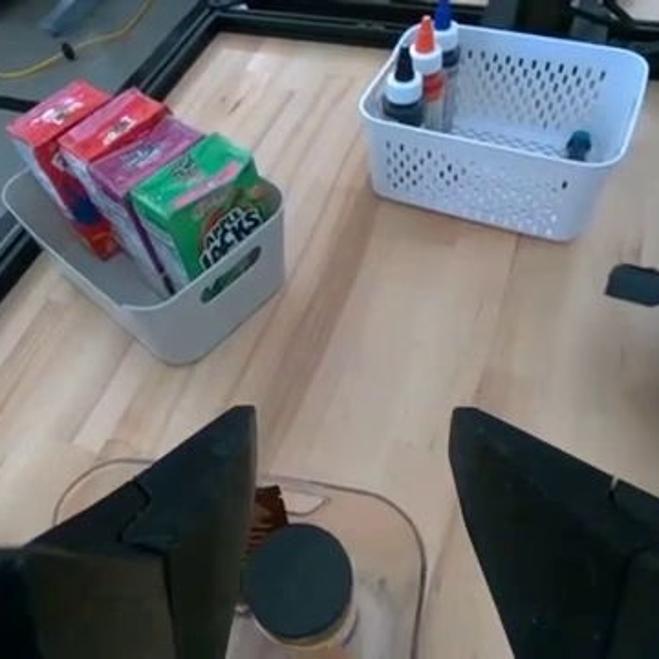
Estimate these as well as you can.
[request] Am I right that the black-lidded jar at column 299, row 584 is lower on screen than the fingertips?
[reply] yes
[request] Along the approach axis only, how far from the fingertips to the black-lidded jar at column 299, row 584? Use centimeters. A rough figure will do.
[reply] 9 centimeters
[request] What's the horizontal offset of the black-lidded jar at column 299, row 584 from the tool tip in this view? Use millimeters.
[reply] left by 12 millimeters
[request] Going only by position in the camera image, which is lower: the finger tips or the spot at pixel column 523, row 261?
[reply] the finger tips
